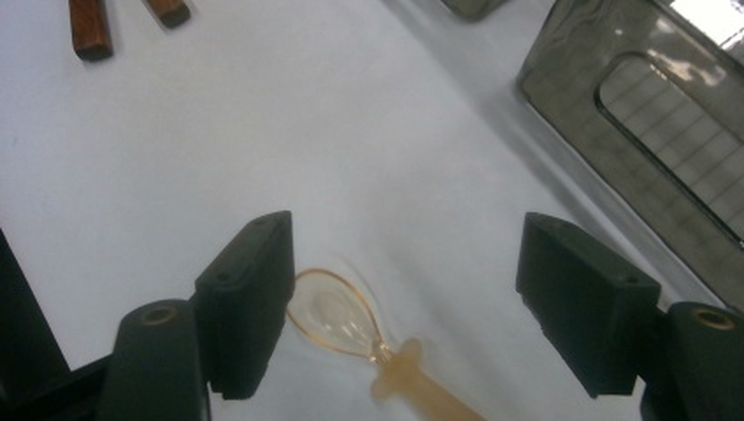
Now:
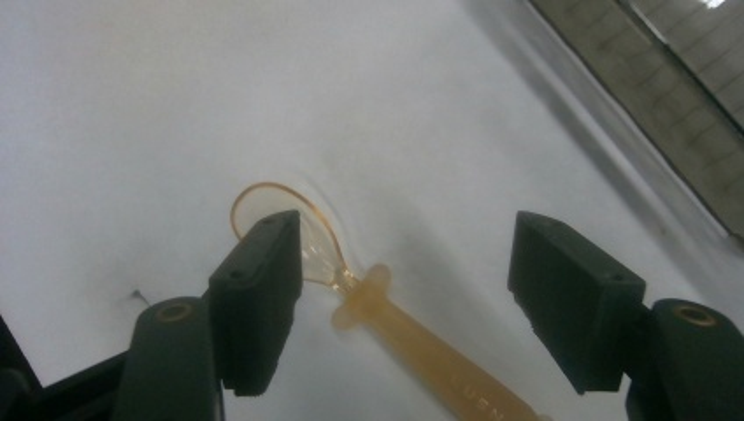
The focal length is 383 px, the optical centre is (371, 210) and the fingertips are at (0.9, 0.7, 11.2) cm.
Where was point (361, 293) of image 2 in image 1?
[396, 364]
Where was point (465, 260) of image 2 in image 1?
[488, 332]
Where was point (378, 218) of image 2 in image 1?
[409, 296]
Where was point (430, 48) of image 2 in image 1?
[448, 144]
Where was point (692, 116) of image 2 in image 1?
[676, 201]
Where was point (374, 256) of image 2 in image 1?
[407, 332]
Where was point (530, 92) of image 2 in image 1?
[537, 180]
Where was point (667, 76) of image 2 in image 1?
[652, 170]
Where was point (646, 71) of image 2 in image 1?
[634, 164]
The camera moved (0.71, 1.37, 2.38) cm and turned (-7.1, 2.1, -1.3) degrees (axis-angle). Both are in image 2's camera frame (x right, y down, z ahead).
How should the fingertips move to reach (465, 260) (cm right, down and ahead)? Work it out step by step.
Same point in image 1: (488, 332)
Lens distortion: small
With the camera's turn undone = (488, 332) rotated by (7.1, -2.1, 1.3) degrees = (467, 283)
Parallax in y = 283 − 260 = 23 px
Pixels from centre = 283 − 210 = 73 px
Depth = (focal length × move down − pixels from centre × move ahead) / parallax = (383 × 1.37 − 73 × 2.38) / 23 = (524.71 − 173.74) / 23 = 350.97 / 23 = 15.3 cm
Right of the camera = (x − centre x) × depth / focal length = (465 − 371) × 15.3 / 383 = 3.8 cm
Down from the camera = (y − centre y) × depth / focal length = (260 − 210) × 15.3 / 383 = 2.0 cm
From the fingertips = (right, down, depth) − fingertips = (3.8, 2.0, 15.3) − (0.9, 0.7, 11.2) = (2.9, 1.3, 4.1) cm
Is that point where the fingertips would close? no
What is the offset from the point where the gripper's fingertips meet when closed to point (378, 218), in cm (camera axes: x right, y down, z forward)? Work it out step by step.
Same point in image 1: (409, 296)
Lens distortion: small
With the camera's turn undone = (409, 296) rotated by (7.1, -2.1, 1.3) degrees = (393, 248)
Parallax in y = 248 − 218 = 30 px
Pixels from centre = 248 − 210 = 38 px
Depth = (focal length × move down − pixels from centre × move ahead) / parallax = (383 × 1.37 − 38 × 2.38) / 30 = (524.71 − 90.44) / 30 = 434.27 / 30 = 14.5 cm
Right of the camera = (x − centre x) × depth / focal length = (378 − 371) × 14.5 / 383 = 0.3 cm
Down from the camera = (y − centre y) × depth / focal length = (218 − 210) × 14.5 / 383 = 0.3 cm
From the fingertips = (right, down, depth) − fingertips = (0.3, 0.3, 14.5) − (0.9, 0.7, 11.2) = (-0.6, -0.4, 3.3) cm
Is that point where the fingertips would close? no
